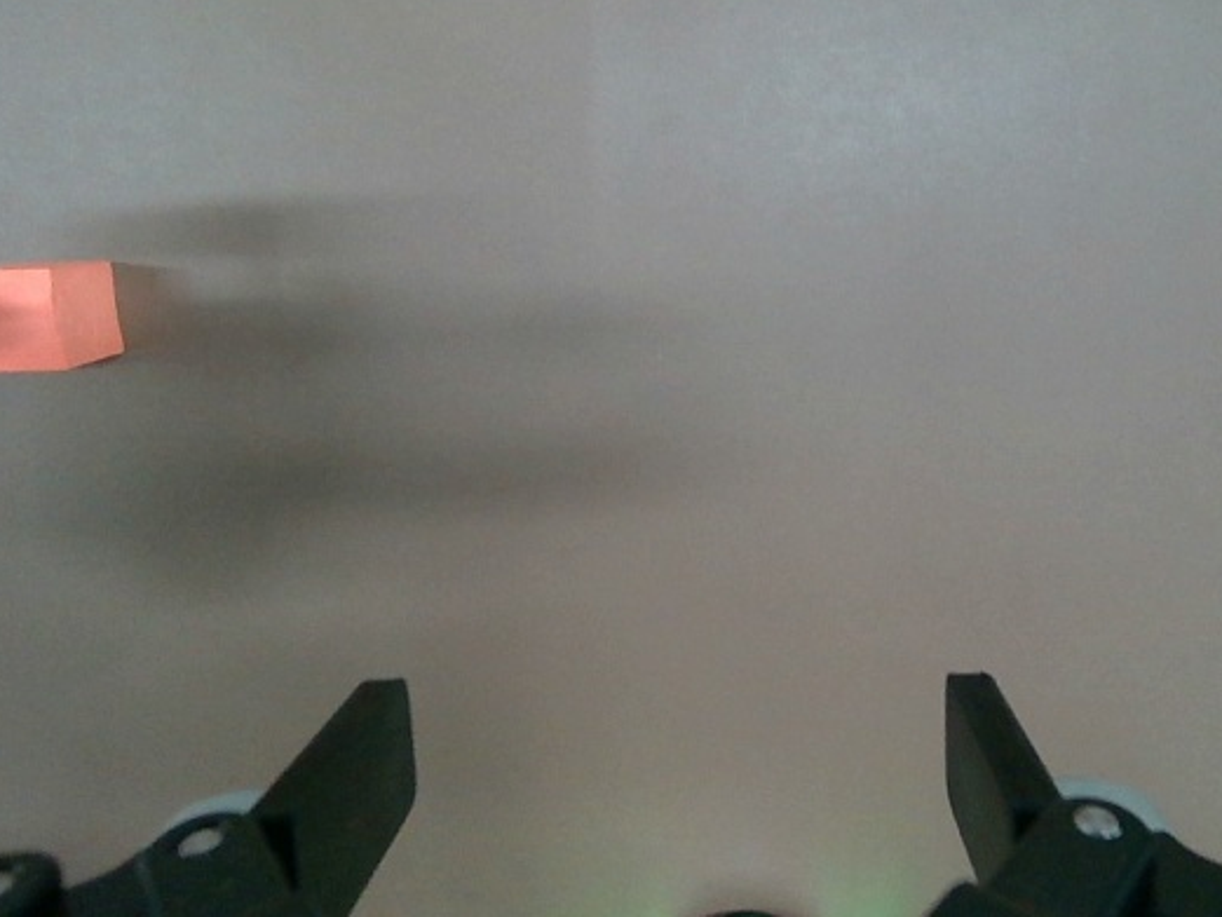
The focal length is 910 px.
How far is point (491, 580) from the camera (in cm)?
66.0
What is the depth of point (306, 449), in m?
0.639
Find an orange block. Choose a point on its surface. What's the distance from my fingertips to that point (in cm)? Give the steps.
Where the fingertips would meet: at (680, 688), depth ≈ 16.4 cm
Orange block: at (48, 313), depth ≈ 53.8 cm
Ahead = object depth - fingertip depth = 53.8 - 16.4 = 37.4 cm
Right of the fingertips ≈ -40.4 cm
Down from the fingertips ≈ -8.7 cm
Total distance = √(ahead² + right² + down²) = √(37.4² + (-40.4)² + (-8.7)²) = 55.7 cm
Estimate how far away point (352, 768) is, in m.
0.126
